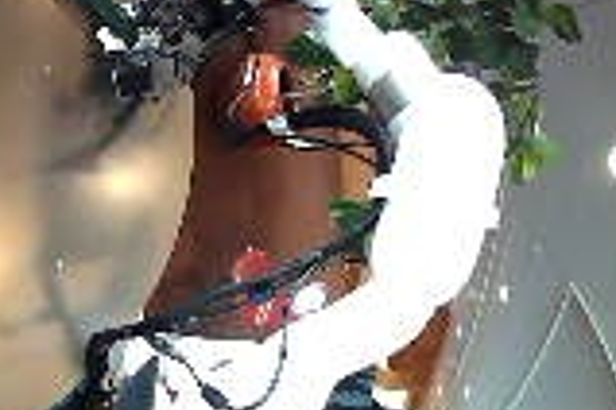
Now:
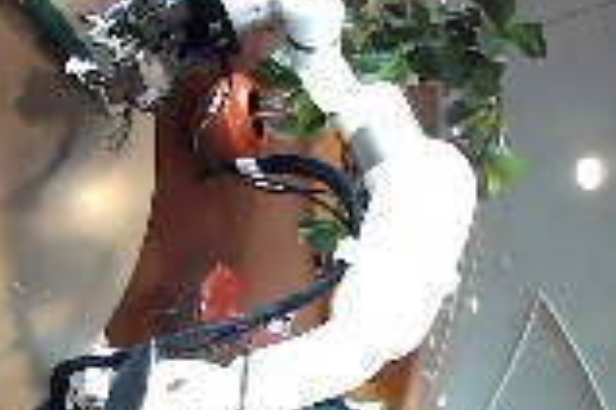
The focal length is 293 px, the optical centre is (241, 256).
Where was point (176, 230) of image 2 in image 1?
[210, 203]
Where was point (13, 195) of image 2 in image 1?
[47, 168]
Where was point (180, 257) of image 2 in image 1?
[214, 233]
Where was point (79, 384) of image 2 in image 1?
[114, 363]
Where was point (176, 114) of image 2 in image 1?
[204, 94]
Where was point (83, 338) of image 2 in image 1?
[120, 311]
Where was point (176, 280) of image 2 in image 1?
[211, 260]
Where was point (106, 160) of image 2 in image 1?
[142, 134]
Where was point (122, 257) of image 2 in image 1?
[159, 232]
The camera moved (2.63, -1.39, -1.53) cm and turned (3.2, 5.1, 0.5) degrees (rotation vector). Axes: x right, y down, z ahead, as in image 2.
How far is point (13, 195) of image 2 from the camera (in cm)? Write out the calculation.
Same point in image 1: (47, 168)
Lens distortion: too large to triangulate
Depth by eye ≈ 32.9 cm
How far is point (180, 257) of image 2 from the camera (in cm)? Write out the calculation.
Same point in image 1: (214, 233)
Lens distortion: small
With the camera's turn undone = (214, 233) rotated by (-3.2, -5.1, -0.5) degrees = (187, 250)
Shift in x = 187 − 180 = 7 px, too small to triangulate
Depth by eye ≈ 200.7 cm
